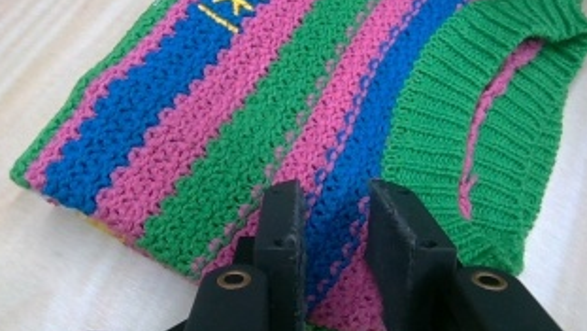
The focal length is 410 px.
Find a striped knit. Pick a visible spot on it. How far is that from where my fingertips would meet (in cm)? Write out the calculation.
Where the fingertips would meet: at (335, 216), depth: about 11.4 cm
Striped knit: at (331, 74), depth: about 11.1 cm
Forward = object depth - fingertip depth = 11.1 - 11.4 = -0.3 cm
Right of the fingertips: about -0.1 cm
Down from the fingertips: about -3.9 cm
Total distance = sqrt(forward^2 + right^2 + down^2) = sqrt((-0.3)^2 + (-0.1)^2 + (-3.9)^2) = 3.9 cm
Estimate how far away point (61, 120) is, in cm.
9.6
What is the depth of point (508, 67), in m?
0.125
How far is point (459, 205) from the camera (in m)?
0.103
